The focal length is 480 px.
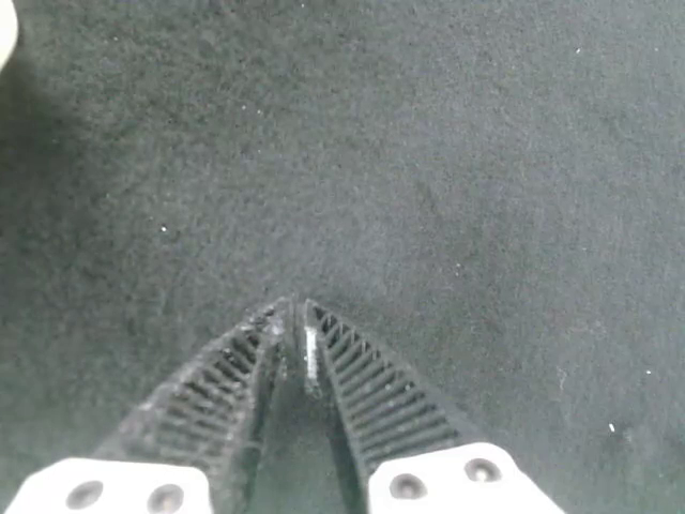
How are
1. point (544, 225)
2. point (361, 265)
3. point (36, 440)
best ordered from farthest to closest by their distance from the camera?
point (544, 225)
point (361, 265)
point (36, 440)

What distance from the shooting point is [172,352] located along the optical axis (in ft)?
0.446

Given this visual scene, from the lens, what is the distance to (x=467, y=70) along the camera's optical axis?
18.4 centimetres

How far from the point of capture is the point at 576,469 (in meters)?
0.175

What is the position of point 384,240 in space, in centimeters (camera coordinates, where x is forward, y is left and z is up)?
(16.3, -1.6, 0.3)

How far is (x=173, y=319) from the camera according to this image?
137mm

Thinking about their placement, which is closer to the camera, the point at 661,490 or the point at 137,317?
the point at 137,317

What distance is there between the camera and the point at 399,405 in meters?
0.094

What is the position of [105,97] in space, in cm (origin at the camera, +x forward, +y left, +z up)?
(14.0, 6.6, 4.3)

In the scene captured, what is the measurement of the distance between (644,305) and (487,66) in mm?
114

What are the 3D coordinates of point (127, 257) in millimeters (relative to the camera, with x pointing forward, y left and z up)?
(136, 58, -3)

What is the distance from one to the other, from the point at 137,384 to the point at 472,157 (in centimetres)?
13.4

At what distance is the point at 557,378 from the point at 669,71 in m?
0.154

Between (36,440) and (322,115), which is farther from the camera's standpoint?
(322,115)

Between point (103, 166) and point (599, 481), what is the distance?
0.198 m

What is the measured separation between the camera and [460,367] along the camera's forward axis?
16.5 cm

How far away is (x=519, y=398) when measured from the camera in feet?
0.562

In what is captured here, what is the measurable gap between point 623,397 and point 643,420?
0.013 m

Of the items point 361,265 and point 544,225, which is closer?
point 361,265

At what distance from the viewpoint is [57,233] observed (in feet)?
0.428

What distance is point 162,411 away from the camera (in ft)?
0.295

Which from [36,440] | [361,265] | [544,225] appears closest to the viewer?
[36,440]

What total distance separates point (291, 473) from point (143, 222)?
3.23 inches
